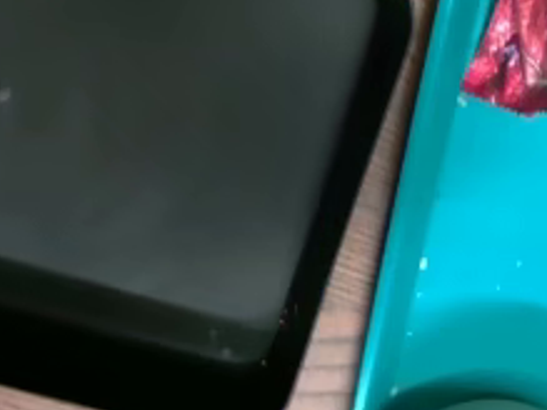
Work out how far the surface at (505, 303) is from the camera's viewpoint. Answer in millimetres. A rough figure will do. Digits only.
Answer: 326
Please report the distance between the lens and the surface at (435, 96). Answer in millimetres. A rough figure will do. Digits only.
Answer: 298
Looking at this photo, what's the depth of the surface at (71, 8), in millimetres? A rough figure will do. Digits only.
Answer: 303
